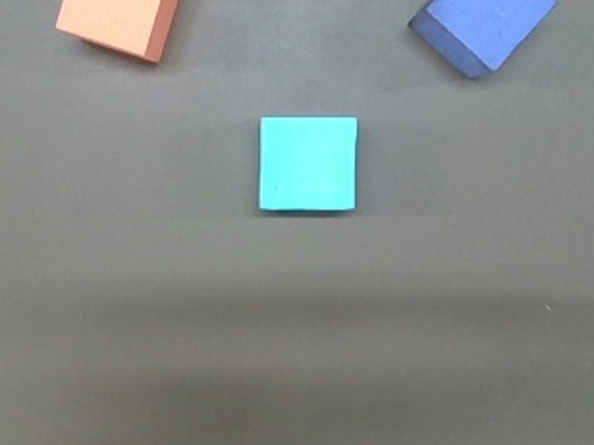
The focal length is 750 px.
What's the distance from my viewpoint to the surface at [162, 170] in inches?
21.0
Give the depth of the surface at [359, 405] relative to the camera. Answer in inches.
22.0
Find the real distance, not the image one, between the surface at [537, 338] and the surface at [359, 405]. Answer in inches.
5.4
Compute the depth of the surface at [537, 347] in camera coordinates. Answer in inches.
22.1
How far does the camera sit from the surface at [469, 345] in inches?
22.0
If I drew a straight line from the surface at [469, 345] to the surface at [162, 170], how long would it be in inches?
10.1
